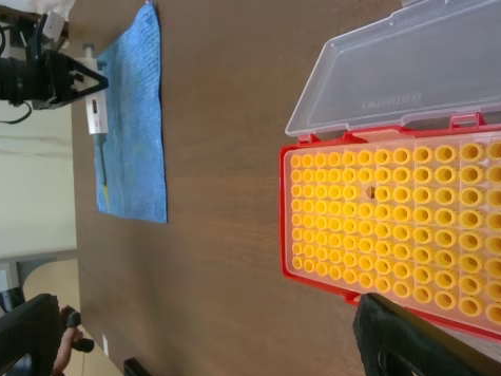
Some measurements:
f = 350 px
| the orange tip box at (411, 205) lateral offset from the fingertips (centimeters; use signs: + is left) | -9.3 |
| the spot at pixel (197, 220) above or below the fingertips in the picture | above |
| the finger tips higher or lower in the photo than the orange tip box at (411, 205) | lower |
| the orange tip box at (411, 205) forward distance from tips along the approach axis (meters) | 0.065 |
